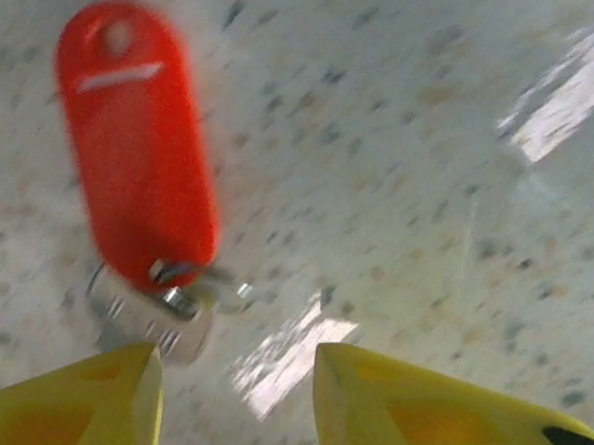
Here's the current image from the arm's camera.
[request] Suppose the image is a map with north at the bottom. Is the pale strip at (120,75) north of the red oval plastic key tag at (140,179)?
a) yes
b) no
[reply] b)
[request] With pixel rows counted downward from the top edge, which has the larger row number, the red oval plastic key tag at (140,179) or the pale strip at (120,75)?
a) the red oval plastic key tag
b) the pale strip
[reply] a)
